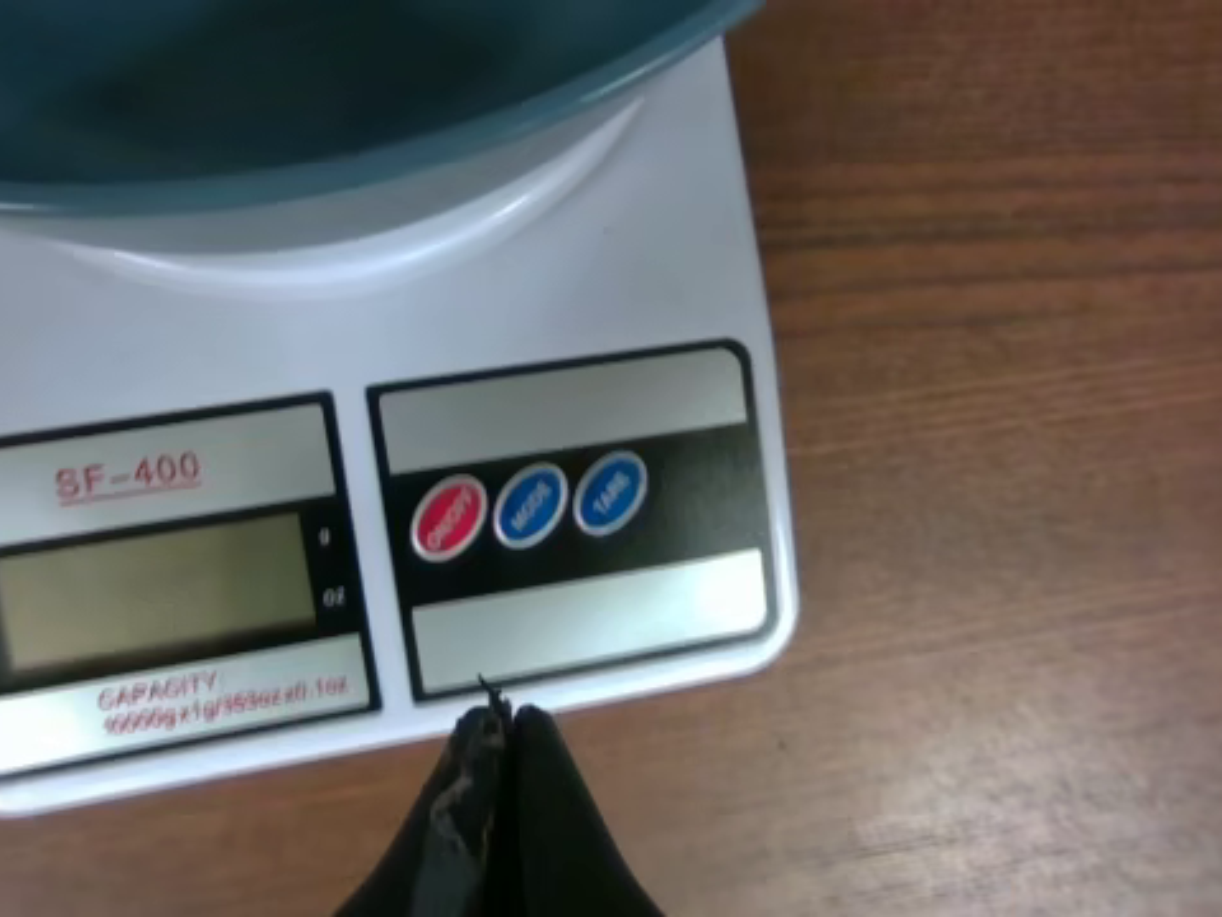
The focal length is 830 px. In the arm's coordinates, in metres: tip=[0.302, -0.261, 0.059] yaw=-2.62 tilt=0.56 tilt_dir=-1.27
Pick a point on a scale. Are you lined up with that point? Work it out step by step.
Scale: pixel (309, 487)
Spot straight below the gripper: (479, 676)
Gap right in the picture: about -0.029 m
Gap up in the picture: about 0.033 m
Picture right, in the arm's axes = (cos(yaw), sin(yaw)) = (cos(-2.62), sin(-2.62)) = (-0.867, -0.498)
Picture up, in the arm's axes = (-sin(yaw), cos(yaw)) = (0.498, -0.867)
Move = gap right * picture right + gap up * picture up = -0.029 * (-0.867, -0.498) + 0.033 * (0.498, -0.867) = (0.042, -0.014) m
Goal = tip + move = (0.302, -0.261) + (0.042, -0.014) = (0.344, -0.275) m
Length of the move = sqrt(0.042^2 + (-0.014)^2) = 0.044 m
Lined up (within 0.02 m)? 0.044 >= 0.02, so no
